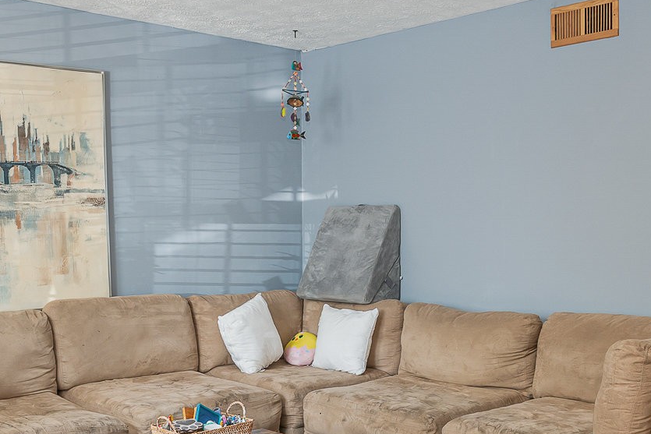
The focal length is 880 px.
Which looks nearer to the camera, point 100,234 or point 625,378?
point 625,378

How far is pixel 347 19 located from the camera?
194 inches

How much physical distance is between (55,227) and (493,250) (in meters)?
2.33

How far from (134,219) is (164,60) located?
0.94 metres

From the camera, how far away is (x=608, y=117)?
4281 mm

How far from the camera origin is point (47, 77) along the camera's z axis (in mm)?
4535

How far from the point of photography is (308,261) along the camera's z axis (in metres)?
5.47

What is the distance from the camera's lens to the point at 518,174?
4.65m

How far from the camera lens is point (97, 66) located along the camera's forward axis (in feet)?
15.6

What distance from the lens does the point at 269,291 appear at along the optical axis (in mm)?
5372

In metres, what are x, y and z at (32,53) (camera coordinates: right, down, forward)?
(-1.51, -0.84, 4.48)

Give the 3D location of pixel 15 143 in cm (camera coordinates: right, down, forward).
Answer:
(-157, -37, 440)

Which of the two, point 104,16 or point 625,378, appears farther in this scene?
point 104,16

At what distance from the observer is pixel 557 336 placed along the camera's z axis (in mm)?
4163

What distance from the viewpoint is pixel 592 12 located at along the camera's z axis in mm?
4330

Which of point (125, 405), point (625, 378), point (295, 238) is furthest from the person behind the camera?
point (295, 238)

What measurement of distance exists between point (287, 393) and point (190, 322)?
0.80 meters

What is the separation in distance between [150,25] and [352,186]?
5.13 ft

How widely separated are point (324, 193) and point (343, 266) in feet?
2.21

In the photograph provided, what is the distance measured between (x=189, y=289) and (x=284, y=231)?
81cm

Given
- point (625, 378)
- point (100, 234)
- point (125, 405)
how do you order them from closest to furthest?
1. point (625, 378)
2. point (125, 405)
3. point (100, 234)

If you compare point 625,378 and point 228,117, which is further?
point 228,117

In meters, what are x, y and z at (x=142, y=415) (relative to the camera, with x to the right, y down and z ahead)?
(-0.79, 0.85, 3.71)
